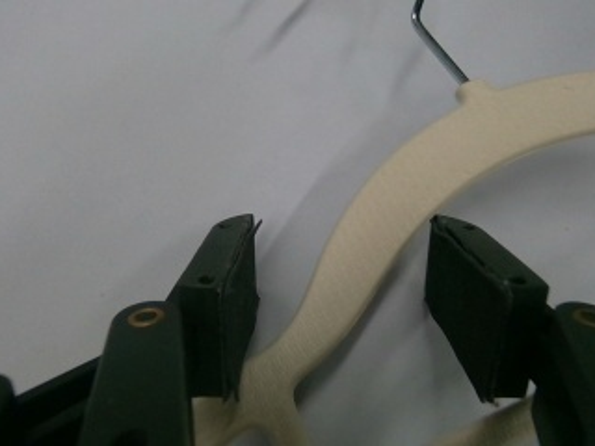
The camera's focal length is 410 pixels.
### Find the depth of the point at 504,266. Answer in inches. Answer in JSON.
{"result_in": 2.7}

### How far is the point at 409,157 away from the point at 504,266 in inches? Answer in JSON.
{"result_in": 1.1}

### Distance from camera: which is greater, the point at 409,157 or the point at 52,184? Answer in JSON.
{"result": "point at 52,184"}

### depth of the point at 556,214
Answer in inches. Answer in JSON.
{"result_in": 4.7}

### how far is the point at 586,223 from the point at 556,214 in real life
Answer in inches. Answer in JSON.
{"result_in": 0.3}

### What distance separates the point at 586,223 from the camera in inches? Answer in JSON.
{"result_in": 4.6}

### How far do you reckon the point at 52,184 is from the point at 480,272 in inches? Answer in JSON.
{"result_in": 4.6}

